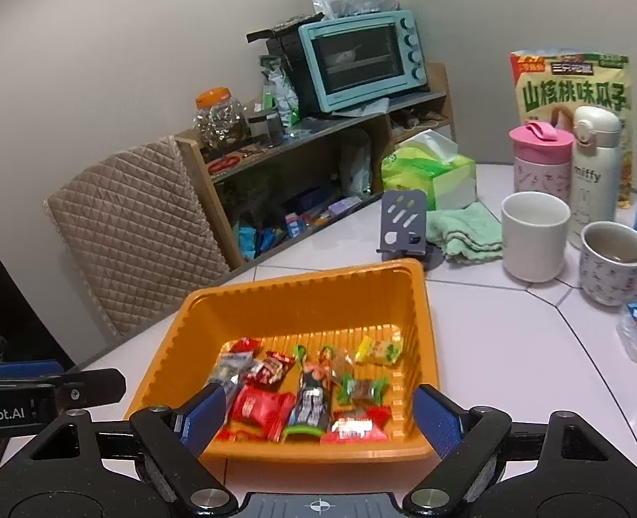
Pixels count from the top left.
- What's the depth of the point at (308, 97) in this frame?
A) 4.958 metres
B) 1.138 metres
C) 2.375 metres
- B) 1.138 metres
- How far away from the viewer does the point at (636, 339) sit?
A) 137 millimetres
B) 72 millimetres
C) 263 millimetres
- C) 263 millimetres
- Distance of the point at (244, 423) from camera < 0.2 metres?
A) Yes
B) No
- B) No
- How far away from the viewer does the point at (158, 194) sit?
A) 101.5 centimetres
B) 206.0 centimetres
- A) 101.5 centimetres
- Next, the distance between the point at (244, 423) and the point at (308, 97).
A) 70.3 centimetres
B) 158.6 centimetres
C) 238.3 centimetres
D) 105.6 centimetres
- D) 105.6 centimetres
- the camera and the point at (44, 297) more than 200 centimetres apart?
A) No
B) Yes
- A) No
